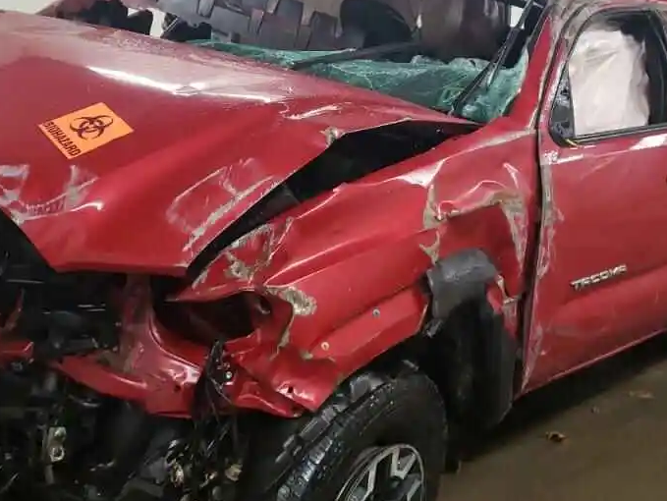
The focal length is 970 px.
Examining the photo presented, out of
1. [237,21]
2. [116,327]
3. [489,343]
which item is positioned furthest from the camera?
[237,21]

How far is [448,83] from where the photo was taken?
9.52 ft

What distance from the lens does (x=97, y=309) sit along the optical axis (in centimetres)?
197

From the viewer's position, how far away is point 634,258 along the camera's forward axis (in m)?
3.07

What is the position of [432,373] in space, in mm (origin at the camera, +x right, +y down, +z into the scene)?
(262, 326, 2546)

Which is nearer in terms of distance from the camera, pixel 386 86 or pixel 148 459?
pixel 148 459

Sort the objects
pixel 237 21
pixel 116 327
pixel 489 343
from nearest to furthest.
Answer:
pixel 116 327
pixel 489 343
pixel 237 21

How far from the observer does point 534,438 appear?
11.6 feet

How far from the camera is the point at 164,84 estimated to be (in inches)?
90.1

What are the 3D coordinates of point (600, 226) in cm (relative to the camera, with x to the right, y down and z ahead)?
(79, -7, 285)

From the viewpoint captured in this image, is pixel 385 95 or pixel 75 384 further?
pixel 385 95

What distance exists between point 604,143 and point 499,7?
24.3 inches

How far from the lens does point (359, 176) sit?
239 cm

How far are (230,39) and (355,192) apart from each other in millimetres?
1553

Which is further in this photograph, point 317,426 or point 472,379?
point 472,379

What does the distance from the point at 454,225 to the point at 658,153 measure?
1.07 m

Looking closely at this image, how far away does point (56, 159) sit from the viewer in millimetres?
1986

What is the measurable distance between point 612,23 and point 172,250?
1.91 m

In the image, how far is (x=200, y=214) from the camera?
190 cm

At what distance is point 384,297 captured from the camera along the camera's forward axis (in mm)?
2139

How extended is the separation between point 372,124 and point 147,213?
570 mm

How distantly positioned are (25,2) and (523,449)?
3.32 meters

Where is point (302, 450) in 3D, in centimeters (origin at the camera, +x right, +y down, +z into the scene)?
(-7, 42, 205)
